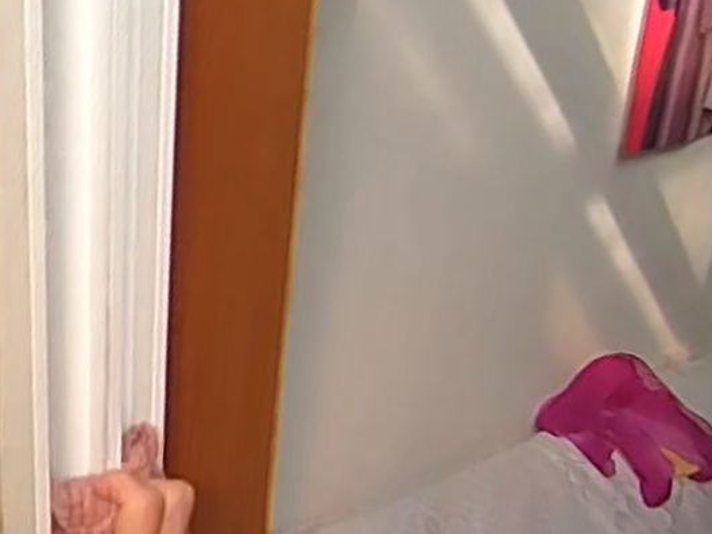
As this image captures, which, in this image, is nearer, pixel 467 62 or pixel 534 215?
pixel 467 62

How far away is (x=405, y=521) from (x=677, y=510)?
0.455 m

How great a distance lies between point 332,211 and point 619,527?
1.885 feet

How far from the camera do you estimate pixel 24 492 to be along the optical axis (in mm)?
533

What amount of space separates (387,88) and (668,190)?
69.9cm

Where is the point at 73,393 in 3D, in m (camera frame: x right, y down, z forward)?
(-0.149, 0.067, 0.537)

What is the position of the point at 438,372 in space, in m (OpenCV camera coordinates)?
(0.093, 0.119, 1.154)

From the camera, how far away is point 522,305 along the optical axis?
1280 millimetres

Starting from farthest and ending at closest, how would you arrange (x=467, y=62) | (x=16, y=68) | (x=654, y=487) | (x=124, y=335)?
(x=654, y=487), (x=467, y=62), (x=124, y=335), (x=16, y=68)

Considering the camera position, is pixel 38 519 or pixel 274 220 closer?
pixel 38 519

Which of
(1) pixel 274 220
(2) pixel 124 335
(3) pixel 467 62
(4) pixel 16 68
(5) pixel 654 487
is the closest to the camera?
(4) pixel 16 68

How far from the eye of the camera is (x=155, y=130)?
49.8 cm

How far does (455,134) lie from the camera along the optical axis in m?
1.071

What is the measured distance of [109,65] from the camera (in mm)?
471

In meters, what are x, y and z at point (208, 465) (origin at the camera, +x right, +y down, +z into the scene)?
(-0.097, 0.131, 0.669)

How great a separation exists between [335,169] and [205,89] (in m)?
0.427

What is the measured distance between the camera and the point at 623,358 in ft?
4.667

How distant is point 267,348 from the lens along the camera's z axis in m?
0.648

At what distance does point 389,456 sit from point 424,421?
61mm

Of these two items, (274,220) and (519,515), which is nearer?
(274,220)

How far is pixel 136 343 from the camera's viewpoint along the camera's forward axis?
54.3 centimetres

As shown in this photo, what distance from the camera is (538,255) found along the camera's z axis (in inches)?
49.89

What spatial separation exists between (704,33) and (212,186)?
898mm
